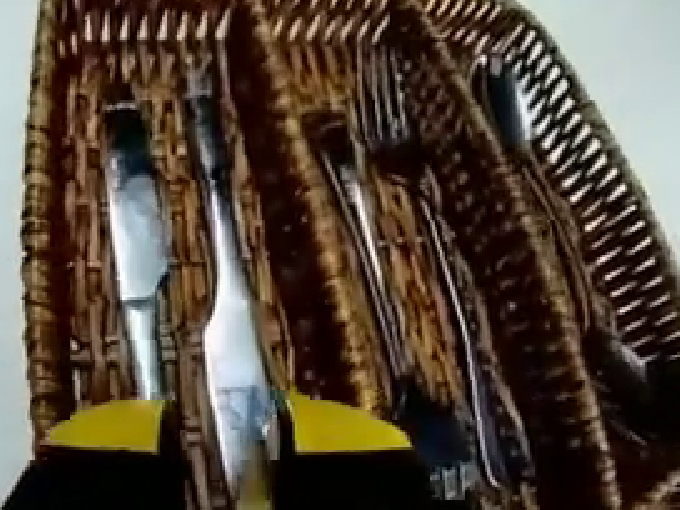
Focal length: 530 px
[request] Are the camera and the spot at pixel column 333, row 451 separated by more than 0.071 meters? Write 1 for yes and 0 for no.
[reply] 1
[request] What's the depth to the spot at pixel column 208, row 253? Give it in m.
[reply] Maybe 0.191 meters.
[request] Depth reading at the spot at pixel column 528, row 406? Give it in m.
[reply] I'd estimate 0.199 meters.
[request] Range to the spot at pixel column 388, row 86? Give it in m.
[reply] 0.252 meters.
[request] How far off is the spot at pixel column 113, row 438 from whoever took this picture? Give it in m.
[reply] Its depth is about 0.092 meters.
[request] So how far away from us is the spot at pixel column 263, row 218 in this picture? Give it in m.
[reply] Close to 0.203 meters.
